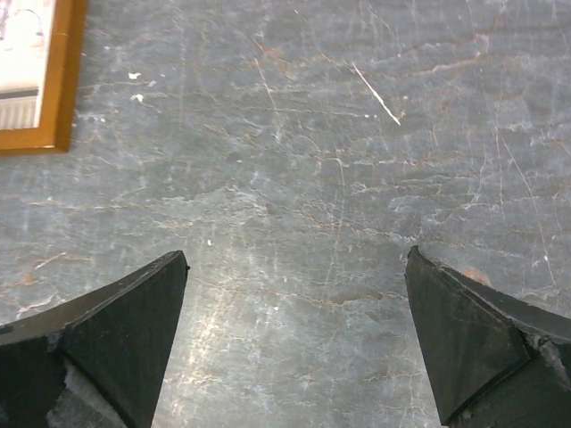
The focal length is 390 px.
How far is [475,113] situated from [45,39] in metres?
0.41

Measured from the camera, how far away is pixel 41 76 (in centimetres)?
38.4

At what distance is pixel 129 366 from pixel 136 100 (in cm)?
32.3

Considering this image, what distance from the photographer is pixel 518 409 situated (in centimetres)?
7.2

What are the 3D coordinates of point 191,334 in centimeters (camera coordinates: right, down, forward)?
(-7.7, 10.0, 32.0)

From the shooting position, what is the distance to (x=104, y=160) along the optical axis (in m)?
0.37

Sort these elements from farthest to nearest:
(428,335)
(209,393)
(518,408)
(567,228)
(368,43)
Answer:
(368,43)
(209,393)
(567,228)
(428,335)
(518,408)

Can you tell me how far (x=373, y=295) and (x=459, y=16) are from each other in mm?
244

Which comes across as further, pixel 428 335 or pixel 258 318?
pixel 258 318

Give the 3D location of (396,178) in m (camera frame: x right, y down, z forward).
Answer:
(0.089, -0.028, 0.307)

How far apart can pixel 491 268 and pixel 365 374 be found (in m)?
0.12

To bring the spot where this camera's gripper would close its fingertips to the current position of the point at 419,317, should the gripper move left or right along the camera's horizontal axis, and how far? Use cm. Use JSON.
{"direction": "right", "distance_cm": 4.2}

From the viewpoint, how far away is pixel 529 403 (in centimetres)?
6.8

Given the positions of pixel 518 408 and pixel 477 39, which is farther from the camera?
pixel 477 39

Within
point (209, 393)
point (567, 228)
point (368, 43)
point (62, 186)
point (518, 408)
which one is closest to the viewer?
point (518, 408)

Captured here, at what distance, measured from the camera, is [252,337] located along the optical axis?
30.9 centimetres

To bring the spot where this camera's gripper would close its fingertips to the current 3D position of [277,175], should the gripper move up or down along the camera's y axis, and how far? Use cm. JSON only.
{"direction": "up", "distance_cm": 5.0}

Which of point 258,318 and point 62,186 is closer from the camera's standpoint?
point 258,318

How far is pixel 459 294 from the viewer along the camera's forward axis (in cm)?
9.8

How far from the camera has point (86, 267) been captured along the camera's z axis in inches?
13.82

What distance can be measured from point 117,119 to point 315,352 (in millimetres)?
279

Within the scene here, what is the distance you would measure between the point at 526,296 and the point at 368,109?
0.19 meters

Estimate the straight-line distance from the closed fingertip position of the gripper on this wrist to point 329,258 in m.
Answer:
0.16

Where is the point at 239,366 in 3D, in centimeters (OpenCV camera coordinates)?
(-3.6, 12.2, 30.7)

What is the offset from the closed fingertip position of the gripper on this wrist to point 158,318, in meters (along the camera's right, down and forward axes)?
(-0.043, 0.015, -0.030)

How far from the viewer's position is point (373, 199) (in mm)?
308

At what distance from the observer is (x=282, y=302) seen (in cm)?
30.9
